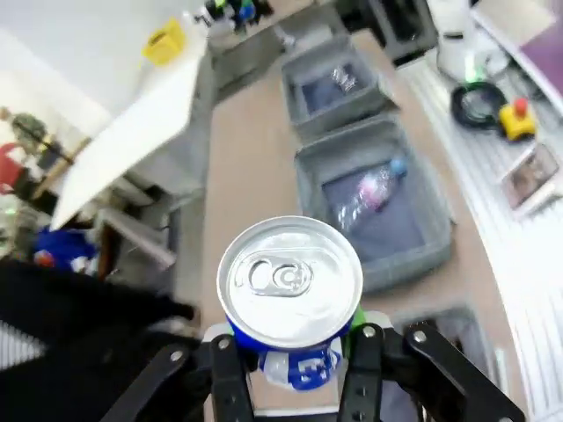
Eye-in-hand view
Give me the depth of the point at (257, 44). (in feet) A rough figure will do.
10
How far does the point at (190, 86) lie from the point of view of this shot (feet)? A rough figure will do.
4
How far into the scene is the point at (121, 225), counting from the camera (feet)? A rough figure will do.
7
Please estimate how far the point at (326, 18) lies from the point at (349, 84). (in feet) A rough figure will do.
5
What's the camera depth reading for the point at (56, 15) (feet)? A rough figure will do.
5
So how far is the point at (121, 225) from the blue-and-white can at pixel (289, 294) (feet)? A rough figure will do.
7
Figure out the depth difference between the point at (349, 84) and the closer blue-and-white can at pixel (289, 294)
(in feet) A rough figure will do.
2
